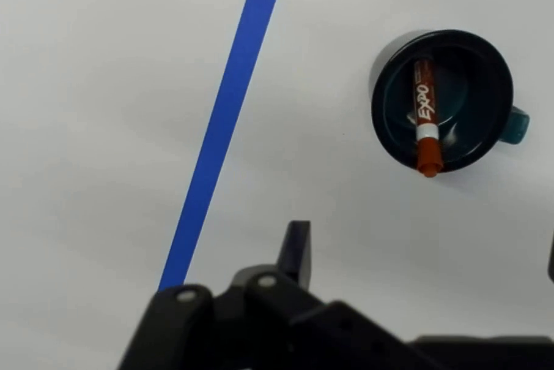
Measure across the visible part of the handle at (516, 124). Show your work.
Actual span ≈ 2.7 cm
Endpoints: (509, 143), (522, 111)
Apparent span = √((522 − 509)² + (143 − 111)²) = 35 px
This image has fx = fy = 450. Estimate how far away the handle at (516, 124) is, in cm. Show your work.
Depth = focal length × actual span ÷ apparent span = 450 × 2.7 ÷ 35 = 34.7 cm
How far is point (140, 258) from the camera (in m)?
0.476
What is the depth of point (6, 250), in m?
0.470
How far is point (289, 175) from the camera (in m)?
0.442
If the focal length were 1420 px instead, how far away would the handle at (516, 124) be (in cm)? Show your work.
Depth = focal length × actual span ÷ apparent span = 1420 × 2.7 ÷ 35 = 109.5 cm
